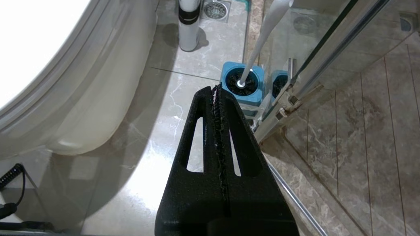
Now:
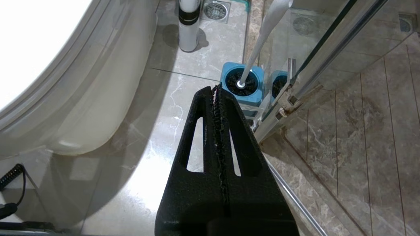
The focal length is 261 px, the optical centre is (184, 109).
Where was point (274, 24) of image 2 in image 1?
[274, 23]
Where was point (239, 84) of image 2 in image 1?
[239, 84]
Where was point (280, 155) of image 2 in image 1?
[280, 155]
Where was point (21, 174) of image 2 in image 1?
[20, 174]
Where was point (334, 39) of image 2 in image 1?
[335, 39]
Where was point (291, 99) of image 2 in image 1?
[291, 99]
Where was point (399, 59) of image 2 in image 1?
[400, 58]
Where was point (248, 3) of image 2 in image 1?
[248, 2]
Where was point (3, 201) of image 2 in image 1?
[2, 201]
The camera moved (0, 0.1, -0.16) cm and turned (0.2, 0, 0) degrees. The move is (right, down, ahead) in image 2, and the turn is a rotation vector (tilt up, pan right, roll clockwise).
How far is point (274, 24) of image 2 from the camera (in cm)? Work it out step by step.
Same point in image 1: (274, 23)
Lens distortion: small
With the camera's turn undone = (274, 23) rotated by (-0.2, 0, 0) degrees = (274, 24)
Shift in x = 274 - 274 = 0 px, too small to triangulate
Estimated depth ≈ 40.1 cm
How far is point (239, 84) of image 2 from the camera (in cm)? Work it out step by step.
Same point in image 1: (239, 84)
Lens distortion: small
With the camera's turn undone = (239, 84) rotated by (-0.2, 0, 0) degrees = (239, 85)
Shift in y = 85 - 84 = 1 px, too small to triangulate
Estimated depth ≈ 59.5 cm
